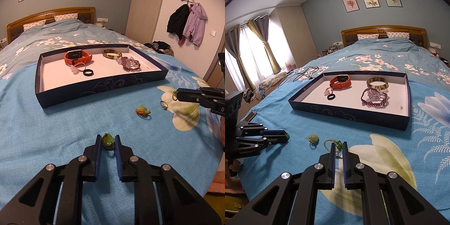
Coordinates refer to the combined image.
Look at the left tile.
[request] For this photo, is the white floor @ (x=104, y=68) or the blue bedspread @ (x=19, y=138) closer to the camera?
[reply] the blue bedspread
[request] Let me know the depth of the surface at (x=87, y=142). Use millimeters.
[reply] ~124 mm
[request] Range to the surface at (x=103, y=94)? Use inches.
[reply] ~7.1 in
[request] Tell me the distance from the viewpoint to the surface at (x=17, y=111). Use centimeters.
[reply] ~12.6 cm
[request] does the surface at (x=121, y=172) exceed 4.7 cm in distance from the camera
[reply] yes
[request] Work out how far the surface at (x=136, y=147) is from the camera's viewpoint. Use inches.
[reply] ~5.1 in
